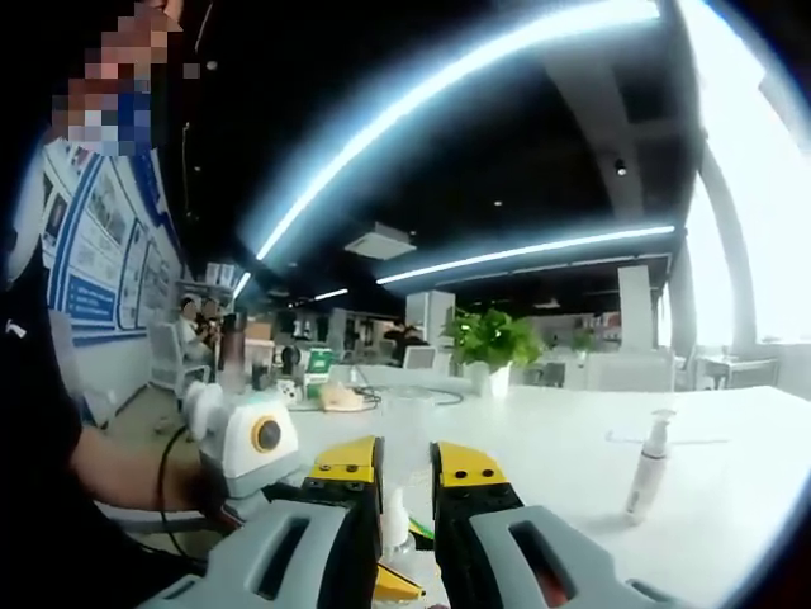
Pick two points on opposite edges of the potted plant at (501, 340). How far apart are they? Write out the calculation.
Actual span ≈ 27.4 cm
Edge pixels: (462, 363), (530, 325)
Apparent span = √((530 − 462)² + (363 − 325)²) = 78 px
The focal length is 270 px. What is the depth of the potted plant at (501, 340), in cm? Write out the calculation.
Distance from the camera = focal length × actual span ÷ apparent span = 270 × 27.4 ÷ 78 = 94.8 cm
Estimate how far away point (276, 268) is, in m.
5.195
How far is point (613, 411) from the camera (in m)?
0.588
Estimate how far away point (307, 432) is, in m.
0.457
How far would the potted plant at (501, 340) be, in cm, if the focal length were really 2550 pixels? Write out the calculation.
Distance from the camera = focal length × actual span ÷ apparent span = 2550 × 27.4 ÷ 78 = 895.8 cm
